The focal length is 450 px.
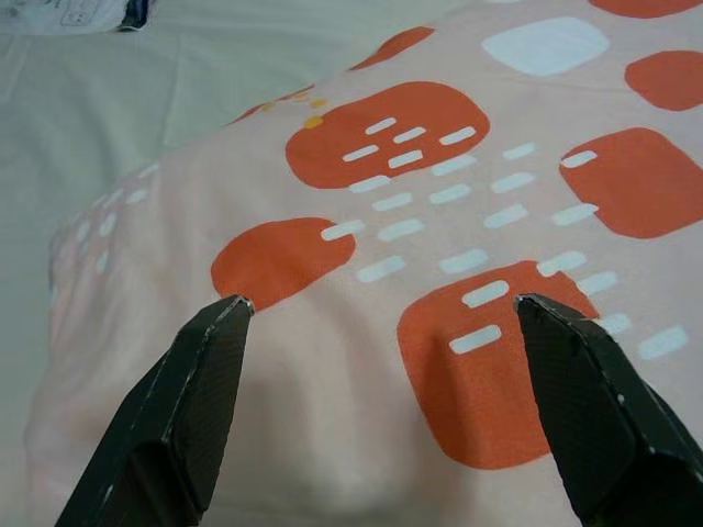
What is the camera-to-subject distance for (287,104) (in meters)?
0.240

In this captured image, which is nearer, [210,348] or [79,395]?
[210,348]

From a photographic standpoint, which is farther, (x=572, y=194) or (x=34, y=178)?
(x=34, y=178)

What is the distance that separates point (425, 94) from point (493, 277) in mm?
103

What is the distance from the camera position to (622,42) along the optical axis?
216mm

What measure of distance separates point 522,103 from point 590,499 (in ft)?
0.561

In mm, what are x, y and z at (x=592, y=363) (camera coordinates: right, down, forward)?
(40, 17, 76)

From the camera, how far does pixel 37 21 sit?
22.93 inches

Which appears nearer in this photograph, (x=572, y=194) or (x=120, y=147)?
(x=572, y=194)

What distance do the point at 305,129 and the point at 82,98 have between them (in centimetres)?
41.4

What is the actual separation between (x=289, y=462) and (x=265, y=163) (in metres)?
0.131

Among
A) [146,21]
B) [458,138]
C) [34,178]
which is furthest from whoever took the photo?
[146,21]

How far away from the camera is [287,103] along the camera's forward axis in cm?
24.2

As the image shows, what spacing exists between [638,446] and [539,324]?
0.116ft

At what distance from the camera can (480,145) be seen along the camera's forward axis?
188mm

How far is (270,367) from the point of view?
0.504ft

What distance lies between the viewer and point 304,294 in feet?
0.530

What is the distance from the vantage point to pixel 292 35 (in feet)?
1.629

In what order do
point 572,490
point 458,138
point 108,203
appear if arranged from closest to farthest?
point 572,490 → point 458,138 → point 108,203

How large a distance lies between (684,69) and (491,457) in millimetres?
198

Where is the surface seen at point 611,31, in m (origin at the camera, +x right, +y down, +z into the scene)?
(0.127, -0.119, 0.221)

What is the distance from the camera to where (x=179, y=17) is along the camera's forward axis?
1.813ft

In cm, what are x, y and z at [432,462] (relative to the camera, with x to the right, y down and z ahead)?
(2.2, 6.1, 13.6)
